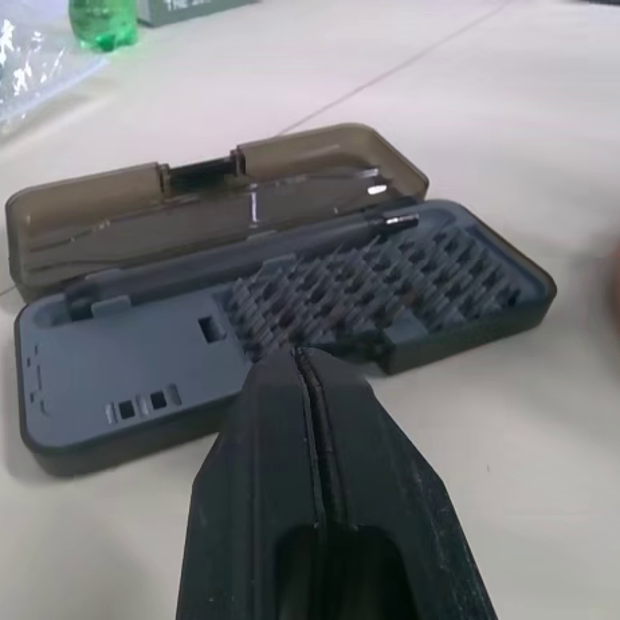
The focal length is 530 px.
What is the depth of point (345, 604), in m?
0.062
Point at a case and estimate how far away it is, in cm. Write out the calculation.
Pixel: (163, 275)
Endpoints: (17, 344), (453, 203)
Span in pixels = √((453 - 17)² + (344 - 203)²) = 458 px
True span ≈ 20.4 cm
Distance from the camera = focal length · true span / span in pixels = 530 · 20.4 / 458 = 23.6 cm
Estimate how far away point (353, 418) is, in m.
0.071
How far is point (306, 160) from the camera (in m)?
0.307
